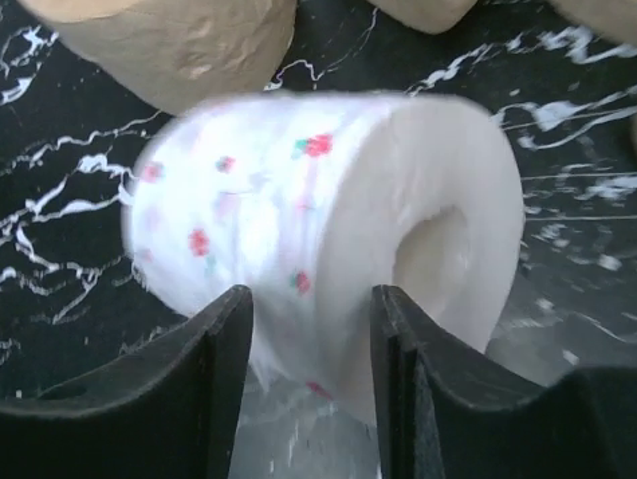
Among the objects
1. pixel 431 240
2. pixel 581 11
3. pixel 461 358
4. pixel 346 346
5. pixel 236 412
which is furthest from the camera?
pixel 581 11

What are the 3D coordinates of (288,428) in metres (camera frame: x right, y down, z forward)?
(-0.015, 0.096, 0.268)

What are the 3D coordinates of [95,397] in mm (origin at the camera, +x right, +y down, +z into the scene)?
(-29, 21, 71)

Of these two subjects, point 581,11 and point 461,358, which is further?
point 581,11

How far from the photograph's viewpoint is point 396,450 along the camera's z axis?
92mm

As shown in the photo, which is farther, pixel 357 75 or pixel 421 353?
pixel 357 75

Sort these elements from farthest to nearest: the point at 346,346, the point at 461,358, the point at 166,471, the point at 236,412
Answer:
1. the point at 346,346
2. the point at 236,412
3. the point at 461,358
4. the point at 166,471

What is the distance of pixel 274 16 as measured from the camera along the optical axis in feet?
0.933

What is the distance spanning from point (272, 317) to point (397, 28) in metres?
0.214

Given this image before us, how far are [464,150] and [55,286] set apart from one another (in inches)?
10.47

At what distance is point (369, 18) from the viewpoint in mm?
303

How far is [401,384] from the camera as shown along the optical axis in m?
0.087

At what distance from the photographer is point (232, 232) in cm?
15.7

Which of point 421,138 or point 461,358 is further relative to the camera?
point 421,138

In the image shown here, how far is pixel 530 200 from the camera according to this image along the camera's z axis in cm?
25.9

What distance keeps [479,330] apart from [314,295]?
0.084 metres

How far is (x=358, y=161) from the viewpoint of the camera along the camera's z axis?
5.30 inches

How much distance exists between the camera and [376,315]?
126 millimetres

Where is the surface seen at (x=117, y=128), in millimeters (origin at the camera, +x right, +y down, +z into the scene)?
(-126, -70, 334)

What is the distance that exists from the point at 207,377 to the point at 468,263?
10.9cm

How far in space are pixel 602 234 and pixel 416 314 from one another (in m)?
0.176

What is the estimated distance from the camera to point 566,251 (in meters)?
0.250

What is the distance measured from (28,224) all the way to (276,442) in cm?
20.8
